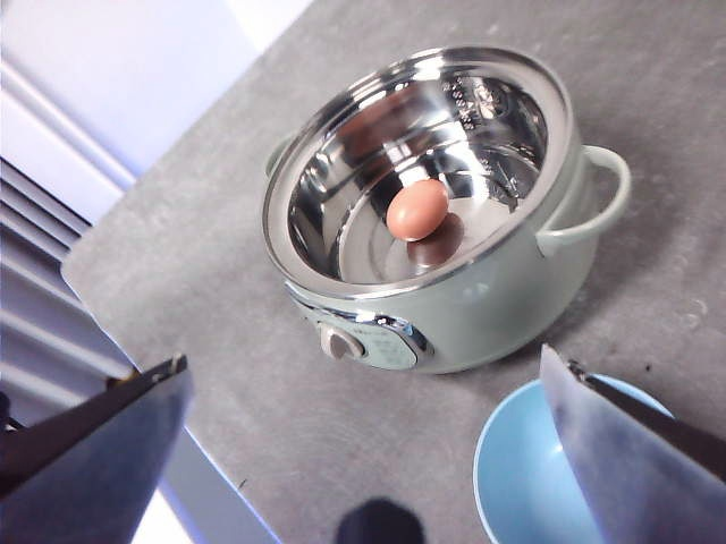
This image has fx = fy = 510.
Distance the end effector must still advance to come level with the brown egg near 419,209 (centimetres)?
=> Around 27.9 cm.
Operator check: the brown egg near 419,209 left or right of TCP?
=> Right.
The steamer near 454,307 — depth (centimetres)?
=> Around 30.9 cm.
What direction, left or right, puts the gripper in line with the steamer near 454,307?
=> Right.
